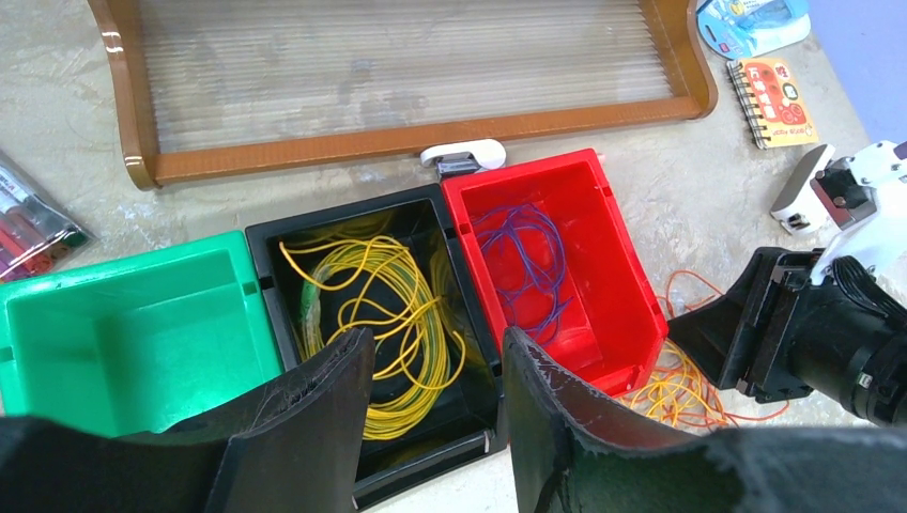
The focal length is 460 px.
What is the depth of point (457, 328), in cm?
31.0
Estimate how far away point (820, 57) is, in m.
0.542
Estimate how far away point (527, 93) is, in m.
0.426
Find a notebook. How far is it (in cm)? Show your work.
Position in the image: (766, 86)
Edges: (756, 58), (789, 144)
Apparent span = sqrt((789 - 756)^2 + (144 - 58)^2) = 92 px
Real span ≈ 10.2 cm
Distance = focal length * real span / apparent span = 460 * 10.2 / 92 = 51.0 cm
